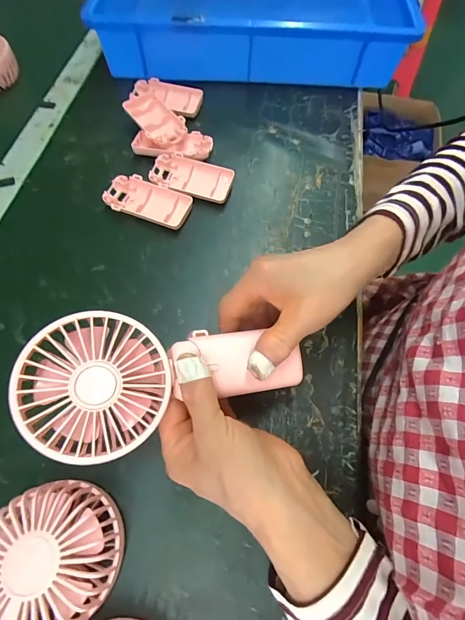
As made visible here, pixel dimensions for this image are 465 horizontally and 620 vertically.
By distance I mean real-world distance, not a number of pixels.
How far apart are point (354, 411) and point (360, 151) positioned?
33.1cm

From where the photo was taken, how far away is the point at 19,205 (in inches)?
14.94

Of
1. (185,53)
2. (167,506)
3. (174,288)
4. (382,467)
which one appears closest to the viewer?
(382,467)

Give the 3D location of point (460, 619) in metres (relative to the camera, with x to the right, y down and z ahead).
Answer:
(0.094, 0.128, 0.136)

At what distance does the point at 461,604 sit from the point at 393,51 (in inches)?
22.02

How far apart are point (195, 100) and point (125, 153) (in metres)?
0.124

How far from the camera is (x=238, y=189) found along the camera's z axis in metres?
0.397

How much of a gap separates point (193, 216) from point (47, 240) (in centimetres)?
16.2

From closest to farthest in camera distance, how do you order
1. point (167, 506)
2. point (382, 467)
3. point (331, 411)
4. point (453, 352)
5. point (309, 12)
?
point (453, 352), point (382, 467), point (167, 506), point (331, 411), point (309, 12)

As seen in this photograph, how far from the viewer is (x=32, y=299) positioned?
32.5 centimetres

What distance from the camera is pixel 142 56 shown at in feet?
1.486

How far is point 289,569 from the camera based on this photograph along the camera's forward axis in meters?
0.178

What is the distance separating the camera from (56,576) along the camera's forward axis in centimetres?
19.8

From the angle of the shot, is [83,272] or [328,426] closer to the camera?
[328,426]

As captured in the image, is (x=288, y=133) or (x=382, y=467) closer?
(x=382, y=467)

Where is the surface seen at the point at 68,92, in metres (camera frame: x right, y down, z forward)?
(-0.227, -0.302, 0.456)

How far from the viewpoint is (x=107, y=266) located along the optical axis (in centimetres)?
34.6

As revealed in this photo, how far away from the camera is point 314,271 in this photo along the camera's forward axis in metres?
0.220

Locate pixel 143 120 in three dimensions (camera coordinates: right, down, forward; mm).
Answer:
(-113, -240, 416)

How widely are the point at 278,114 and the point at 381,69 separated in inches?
6.10

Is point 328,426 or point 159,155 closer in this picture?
point 328,426

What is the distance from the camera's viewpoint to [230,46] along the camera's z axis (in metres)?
0.431

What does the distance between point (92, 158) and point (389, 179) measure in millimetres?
995
